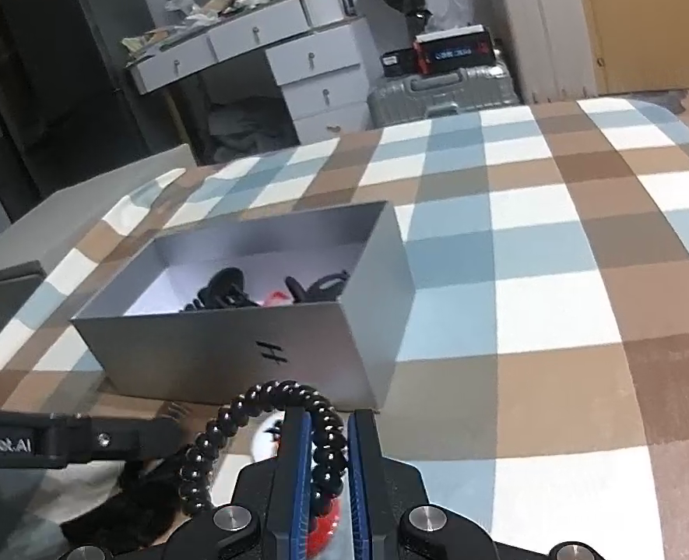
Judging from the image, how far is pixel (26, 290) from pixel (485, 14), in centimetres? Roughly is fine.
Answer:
Around 202 centimetres.
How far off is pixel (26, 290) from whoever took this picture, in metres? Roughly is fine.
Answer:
Around 0.52 metres.
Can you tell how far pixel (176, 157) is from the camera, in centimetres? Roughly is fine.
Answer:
Its depth is about 73 centimetres.
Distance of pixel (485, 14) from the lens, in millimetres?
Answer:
I'd say 1809 millimetres.
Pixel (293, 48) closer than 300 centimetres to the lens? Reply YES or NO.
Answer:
YES
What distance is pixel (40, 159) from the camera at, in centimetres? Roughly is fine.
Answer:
220 centimetres.
